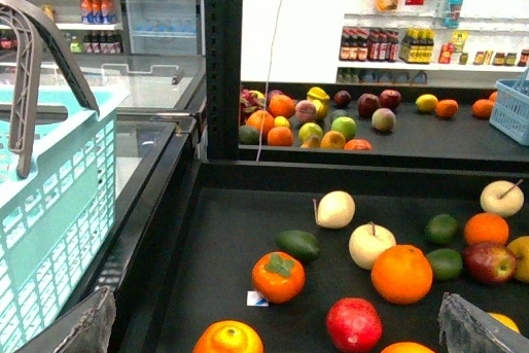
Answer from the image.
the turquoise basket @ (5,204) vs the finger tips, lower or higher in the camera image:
higher
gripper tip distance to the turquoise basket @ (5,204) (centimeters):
25
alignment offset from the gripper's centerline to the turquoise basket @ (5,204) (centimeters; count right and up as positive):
(-17, -6)
